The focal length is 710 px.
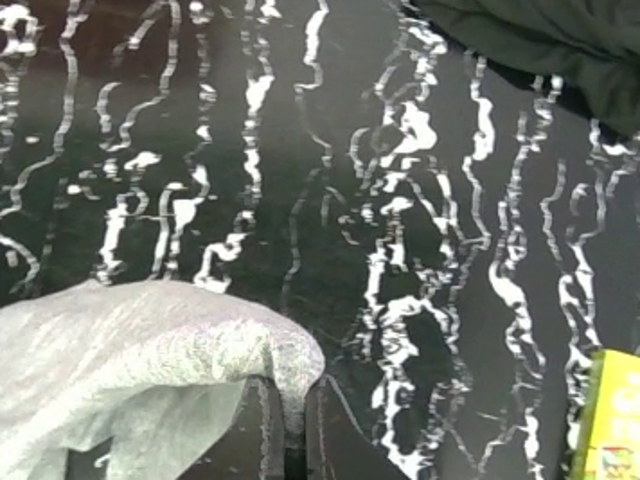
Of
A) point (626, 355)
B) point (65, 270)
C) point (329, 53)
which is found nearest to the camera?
point (65, 270)

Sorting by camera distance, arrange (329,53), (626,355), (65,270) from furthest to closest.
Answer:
1. (329,53)
2. (626,355)
3. (65,270)

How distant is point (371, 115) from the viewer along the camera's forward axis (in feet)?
1.807

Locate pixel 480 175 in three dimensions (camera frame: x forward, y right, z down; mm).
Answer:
(549, 123, -49)

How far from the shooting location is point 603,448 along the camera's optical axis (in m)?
0.476

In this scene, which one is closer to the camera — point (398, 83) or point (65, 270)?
point (65, 270)

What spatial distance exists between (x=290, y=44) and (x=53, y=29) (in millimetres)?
179

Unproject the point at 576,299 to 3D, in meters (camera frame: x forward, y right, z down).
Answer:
(0.530, 0.192, 0.045)

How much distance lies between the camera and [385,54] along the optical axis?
1.862ft

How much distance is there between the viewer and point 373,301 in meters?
0.509

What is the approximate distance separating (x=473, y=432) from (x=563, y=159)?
0.743 feet

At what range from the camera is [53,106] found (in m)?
0.519

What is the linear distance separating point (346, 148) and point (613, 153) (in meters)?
0.216

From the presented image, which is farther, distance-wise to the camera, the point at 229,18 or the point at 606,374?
the point at 229,18

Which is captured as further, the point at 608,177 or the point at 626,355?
the point at 608,177

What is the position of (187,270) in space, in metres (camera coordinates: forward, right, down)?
(0.498, -0.094, 0.022)

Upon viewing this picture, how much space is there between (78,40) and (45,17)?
3.1 cm

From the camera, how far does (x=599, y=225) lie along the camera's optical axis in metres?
0.550

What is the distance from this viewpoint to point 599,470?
47.1 cm

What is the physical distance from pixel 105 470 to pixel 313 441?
38.8cm

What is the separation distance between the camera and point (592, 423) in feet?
1.595

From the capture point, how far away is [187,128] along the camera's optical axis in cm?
52.8

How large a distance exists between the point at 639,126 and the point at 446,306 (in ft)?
0.719
